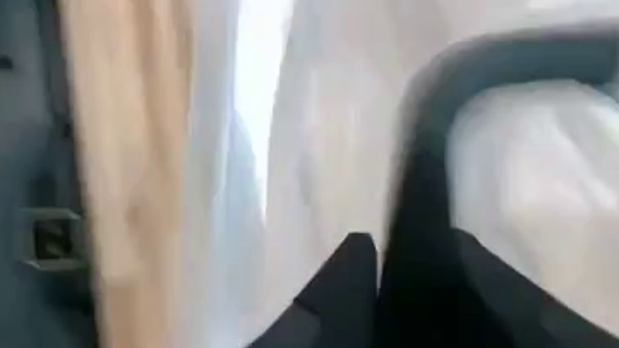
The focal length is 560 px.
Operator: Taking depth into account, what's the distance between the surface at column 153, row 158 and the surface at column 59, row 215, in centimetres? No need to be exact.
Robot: 11 cm
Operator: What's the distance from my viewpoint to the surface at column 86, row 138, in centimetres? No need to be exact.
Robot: 47 cm
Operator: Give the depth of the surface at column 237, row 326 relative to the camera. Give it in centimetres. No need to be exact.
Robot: 35 cm
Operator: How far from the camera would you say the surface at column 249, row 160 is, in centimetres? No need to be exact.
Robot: 35 cm
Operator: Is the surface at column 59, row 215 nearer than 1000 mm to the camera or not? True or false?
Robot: True
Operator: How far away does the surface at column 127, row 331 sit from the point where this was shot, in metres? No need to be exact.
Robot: 0.42 m
